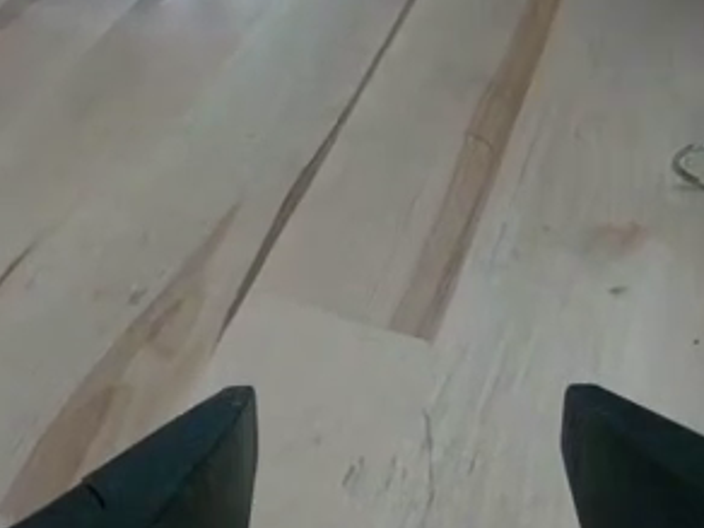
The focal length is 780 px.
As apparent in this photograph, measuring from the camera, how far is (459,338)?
0.164 m

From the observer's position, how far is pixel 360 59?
0.750 feet

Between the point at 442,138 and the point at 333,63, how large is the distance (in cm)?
4.4

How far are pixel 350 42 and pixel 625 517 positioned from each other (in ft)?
0.579

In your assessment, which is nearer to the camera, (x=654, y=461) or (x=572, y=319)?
(x=654, y=461)

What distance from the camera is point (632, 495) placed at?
3.41 inches

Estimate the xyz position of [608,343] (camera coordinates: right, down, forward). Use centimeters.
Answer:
(5.3, 1.7, 16.2)

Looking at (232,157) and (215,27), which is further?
(215,27)

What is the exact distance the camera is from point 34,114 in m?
0.217

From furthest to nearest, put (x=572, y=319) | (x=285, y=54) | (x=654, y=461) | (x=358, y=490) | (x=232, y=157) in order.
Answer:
(x=285, y=54)
(x=232, y=157)
(x=572, y=319)
(x=358, y=490)
(x=654, y=461)

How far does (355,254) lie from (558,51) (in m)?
0.096

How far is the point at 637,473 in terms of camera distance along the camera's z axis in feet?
0.279

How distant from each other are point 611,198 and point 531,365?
0.175 ft

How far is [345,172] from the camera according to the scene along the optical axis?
0.198 meters

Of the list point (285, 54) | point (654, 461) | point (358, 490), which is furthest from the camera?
point (285, 54)

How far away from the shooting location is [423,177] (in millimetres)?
196

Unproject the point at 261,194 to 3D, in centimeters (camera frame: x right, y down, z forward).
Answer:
(-2.2, -1.7, 19.4)

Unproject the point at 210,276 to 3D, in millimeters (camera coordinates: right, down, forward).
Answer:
(-32, 3, 177)

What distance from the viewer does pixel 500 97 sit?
0.704 feet

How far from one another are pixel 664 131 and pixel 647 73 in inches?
0.98

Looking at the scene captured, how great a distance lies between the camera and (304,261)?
17.9 centimetres

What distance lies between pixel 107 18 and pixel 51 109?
46mm

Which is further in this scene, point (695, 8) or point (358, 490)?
point (695, 8)
